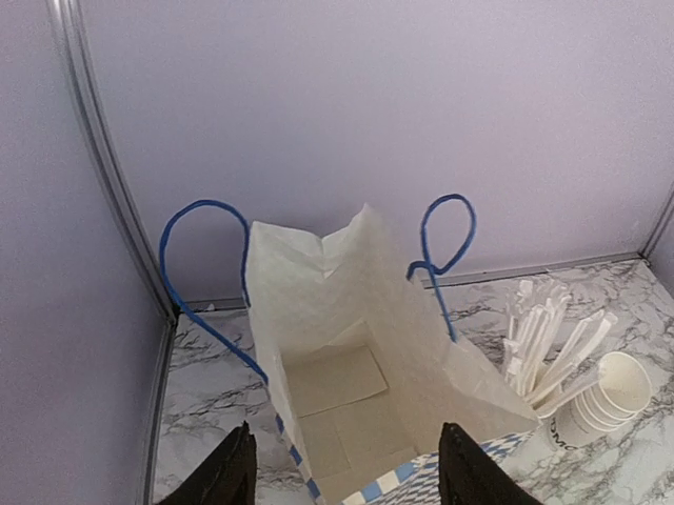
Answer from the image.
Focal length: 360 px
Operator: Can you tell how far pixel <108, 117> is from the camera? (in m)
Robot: Roughly 0.413 m.
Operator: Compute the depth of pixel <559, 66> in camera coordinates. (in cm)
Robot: 43.5 cm, roughly.
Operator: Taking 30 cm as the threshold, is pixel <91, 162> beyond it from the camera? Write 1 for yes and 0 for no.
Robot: 1
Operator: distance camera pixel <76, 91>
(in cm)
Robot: I'd estimate 35.9 cm.
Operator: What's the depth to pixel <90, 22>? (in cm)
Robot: Pixel <90, 22> sits about 31.7 cm away.
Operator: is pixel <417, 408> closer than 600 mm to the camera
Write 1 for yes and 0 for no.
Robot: 1
